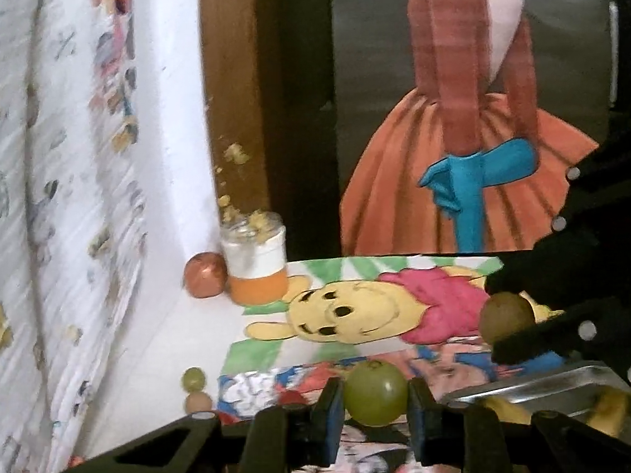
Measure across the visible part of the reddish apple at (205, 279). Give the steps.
Real span ≈ 6.3 cm
Edge pixels: (205, 252), (205, 298)
Span in pixels = 298 − 252 = 46 px
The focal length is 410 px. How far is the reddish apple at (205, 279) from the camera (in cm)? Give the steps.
Depth = focal length × real span / span in pixels = 410 × 6.3 / 46 = 56.2 cm
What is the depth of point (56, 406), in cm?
24.3
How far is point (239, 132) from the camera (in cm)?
51.9
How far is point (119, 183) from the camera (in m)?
0.352
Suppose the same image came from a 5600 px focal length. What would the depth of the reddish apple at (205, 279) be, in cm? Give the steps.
Depth = focal length × real span / span in pixels = 5600 × 6.3 / 46 = 767.0 cm
